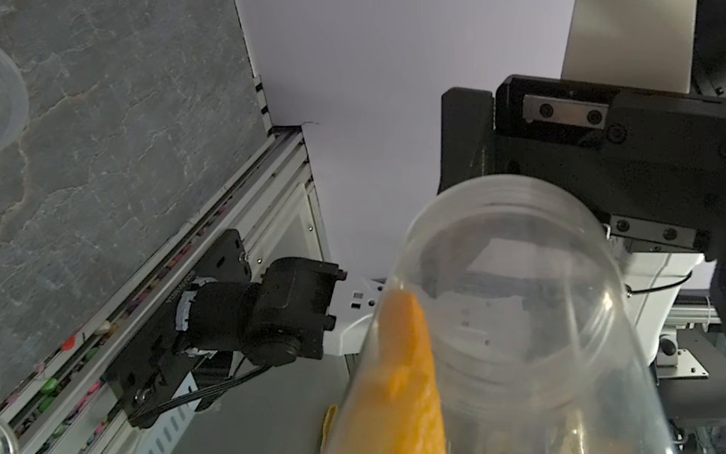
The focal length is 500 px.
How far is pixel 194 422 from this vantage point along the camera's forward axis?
563mm

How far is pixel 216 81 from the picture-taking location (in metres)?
0.580

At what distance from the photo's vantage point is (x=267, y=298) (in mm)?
491

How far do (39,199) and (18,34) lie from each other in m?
0.100

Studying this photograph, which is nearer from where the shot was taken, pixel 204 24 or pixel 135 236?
pixel 135 236

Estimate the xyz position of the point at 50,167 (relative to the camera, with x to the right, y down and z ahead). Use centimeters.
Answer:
(-20.5, -4.0, 40.3)

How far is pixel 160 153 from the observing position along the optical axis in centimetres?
50.5

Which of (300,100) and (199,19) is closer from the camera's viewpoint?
(199,19)

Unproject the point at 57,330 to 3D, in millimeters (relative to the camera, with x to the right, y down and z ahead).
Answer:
(-203, 65, 415)

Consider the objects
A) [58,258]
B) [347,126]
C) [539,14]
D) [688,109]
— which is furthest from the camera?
[347,126]

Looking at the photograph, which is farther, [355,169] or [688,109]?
[355,169]

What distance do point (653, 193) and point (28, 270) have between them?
0.391 meters

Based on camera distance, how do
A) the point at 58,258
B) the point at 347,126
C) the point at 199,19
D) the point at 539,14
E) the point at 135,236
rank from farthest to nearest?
1. the point at 347,126
2. the point at 539,14
3. the point at 199,19
4. the point at 135,236
5. the point at 58,258

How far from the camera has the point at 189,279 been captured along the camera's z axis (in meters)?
0.532

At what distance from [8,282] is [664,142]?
0.395m

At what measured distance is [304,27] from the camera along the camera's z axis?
2.226 feet

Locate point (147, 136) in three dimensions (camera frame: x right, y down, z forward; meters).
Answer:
(-0.177, -0.075, 0.489)

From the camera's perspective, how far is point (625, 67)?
0.525 feet

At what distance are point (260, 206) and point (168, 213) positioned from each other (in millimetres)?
156

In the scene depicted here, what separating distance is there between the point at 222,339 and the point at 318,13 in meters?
0.389

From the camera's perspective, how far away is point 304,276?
495 millimetres

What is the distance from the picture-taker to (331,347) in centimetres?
47.1

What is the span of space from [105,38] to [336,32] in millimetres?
299
